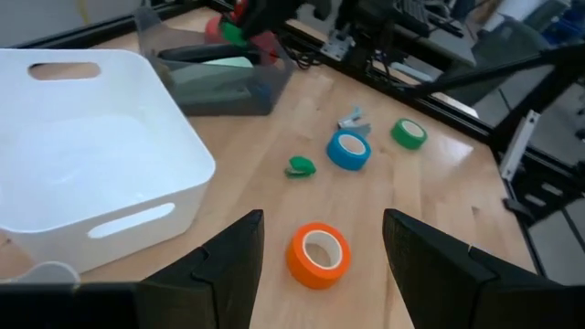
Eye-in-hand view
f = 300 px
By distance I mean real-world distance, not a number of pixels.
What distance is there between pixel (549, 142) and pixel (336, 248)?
396.4cm.
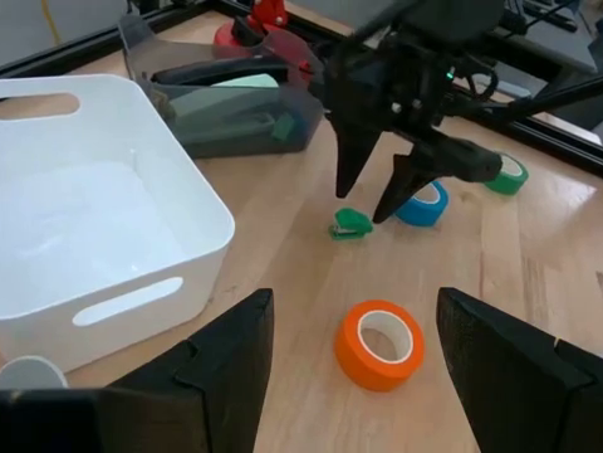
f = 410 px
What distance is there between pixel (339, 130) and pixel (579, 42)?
93.9cm.
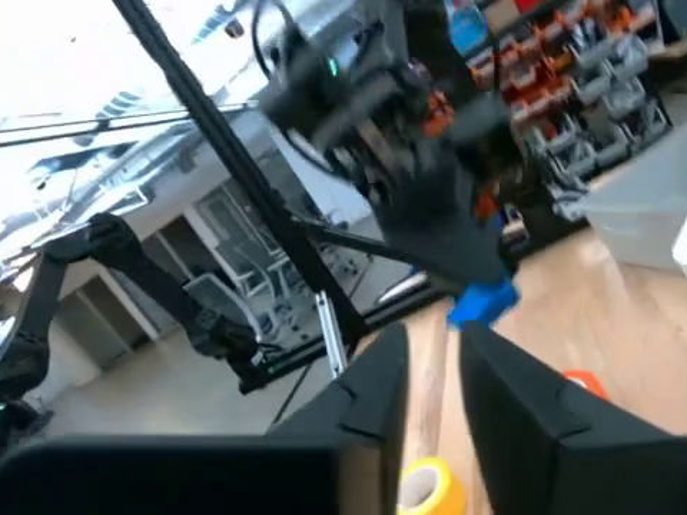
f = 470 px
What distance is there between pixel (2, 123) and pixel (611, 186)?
446.0cm.
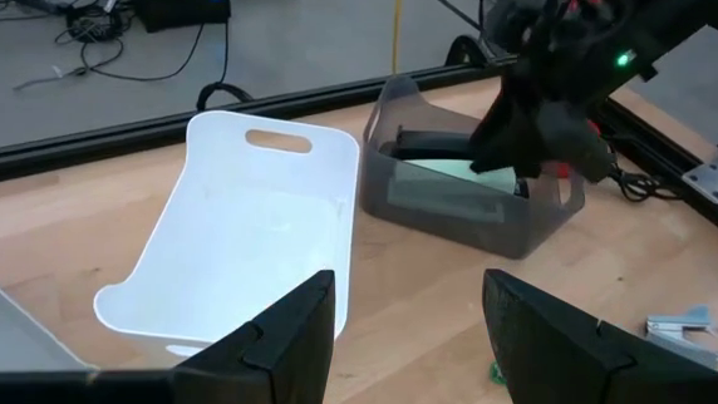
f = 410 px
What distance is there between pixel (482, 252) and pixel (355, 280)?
13.0cm.
